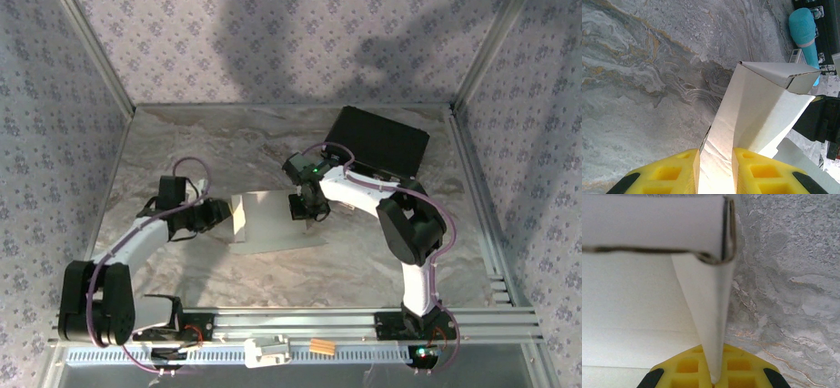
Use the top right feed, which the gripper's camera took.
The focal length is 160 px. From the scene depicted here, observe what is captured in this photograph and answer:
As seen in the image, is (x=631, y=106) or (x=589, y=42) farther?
(x=631, y=106)

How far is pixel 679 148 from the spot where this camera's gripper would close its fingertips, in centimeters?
8.3

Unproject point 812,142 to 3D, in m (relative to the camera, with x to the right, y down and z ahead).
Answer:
(0.341, 0.156, 0.540)

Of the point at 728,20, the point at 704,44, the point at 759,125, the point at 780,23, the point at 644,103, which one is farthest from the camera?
the point at 780,23

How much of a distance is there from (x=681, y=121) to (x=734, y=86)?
0.084 m

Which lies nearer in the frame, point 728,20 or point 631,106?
point 631,106

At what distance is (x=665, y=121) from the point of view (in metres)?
0.152

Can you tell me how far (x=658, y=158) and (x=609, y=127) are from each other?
0.054 metres

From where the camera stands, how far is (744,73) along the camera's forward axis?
3.78 inches

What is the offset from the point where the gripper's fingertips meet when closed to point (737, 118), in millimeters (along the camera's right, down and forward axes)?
(15, -22, 10)

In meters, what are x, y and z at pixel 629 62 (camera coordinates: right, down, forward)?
(-0.066, -0.028, 0.125)

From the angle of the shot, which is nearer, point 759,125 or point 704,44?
point 759,125

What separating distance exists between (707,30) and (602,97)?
0.123 m

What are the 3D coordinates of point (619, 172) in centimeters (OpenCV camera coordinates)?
(-7.6, 6.0, 12.7)

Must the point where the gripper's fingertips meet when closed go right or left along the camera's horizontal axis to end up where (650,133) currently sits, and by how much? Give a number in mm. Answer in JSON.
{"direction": "left", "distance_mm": 57}

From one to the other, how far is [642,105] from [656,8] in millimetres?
85

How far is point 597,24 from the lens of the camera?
109 mm

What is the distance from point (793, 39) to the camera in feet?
1.099

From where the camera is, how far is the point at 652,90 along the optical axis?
140mm

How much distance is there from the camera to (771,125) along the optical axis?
0.297 feet

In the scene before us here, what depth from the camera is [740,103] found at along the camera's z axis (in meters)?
0.100

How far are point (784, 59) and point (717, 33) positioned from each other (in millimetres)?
202

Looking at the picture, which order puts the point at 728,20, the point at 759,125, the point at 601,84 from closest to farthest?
1. the point at 759,125
2. the point at 601,84
3. the point at 728,20

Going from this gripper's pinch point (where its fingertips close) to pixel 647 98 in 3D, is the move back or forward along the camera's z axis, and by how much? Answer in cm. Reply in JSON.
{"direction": "forward", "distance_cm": 4.5}

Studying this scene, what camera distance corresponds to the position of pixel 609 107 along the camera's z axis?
11.8 cm

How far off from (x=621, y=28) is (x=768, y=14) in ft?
0.775

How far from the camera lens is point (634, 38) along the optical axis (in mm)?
126
